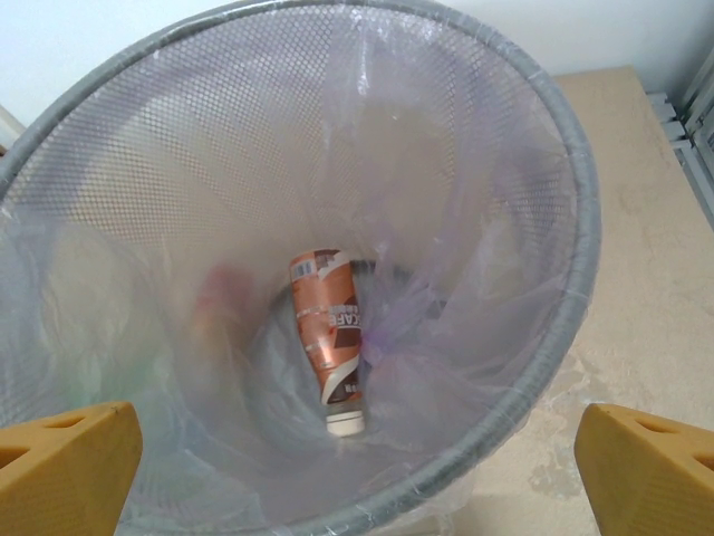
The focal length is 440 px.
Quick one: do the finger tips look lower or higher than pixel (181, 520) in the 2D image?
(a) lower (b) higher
(b)
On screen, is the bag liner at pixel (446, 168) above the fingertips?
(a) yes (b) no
(a)
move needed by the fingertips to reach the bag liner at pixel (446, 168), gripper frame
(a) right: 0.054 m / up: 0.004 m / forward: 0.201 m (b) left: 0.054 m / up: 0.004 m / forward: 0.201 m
(a)
